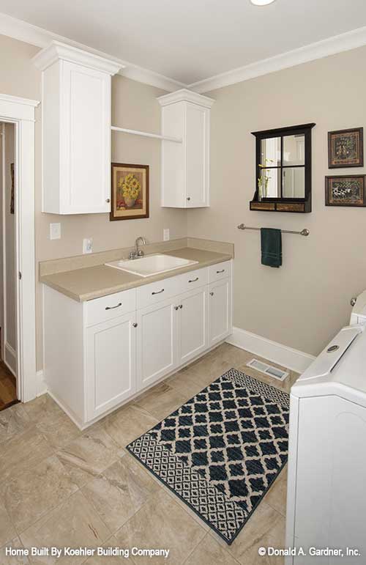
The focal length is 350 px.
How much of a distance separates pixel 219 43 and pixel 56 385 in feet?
8.96

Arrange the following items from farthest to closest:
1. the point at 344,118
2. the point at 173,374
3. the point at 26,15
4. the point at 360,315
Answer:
1. the point at 173,374
2. the point at 344,118
3. the point at 26,15
4. the point at 360,315

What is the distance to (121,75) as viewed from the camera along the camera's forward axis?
114 inches

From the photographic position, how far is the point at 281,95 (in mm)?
2854

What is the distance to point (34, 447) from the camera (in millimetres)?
2166

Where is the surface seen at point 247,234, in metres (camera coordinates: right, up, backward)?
(0.60, 0.44, -3.26)

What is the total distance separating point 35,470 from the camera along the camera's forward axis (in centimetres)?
199

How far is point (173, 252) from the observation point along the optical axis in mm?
3518

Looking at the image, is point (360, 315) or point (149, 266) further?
point (149, 266)

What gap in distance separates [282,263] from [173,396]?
4.74ft

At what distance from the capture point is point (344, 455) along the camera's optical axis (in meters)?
1.12

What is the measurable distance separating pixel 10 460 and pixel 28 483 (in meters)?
0.24

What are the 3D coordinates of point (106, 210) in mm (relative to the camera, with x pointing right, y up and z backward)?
(-563, 528, -2586)

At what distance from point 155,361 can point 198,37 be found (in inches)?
92.0

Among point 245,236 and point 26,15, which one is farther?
point 245,236

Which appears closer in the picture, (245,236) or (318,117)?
(318,117)

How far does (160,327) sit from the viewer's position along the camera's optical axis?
8.85 feet

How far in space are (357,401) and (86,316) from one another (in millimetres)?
1556

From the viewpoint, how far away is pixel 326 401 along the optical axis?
45.0 inches

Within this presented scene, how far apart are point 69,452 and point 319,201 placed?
2478mm

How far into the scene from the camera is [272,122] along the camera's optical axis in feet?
9.62

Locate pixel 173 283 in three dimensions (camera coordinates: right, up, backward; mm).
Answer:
(-72, -12, -2768)

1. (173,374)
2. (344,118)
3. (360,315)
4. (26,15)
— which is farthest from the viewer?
(173,374)
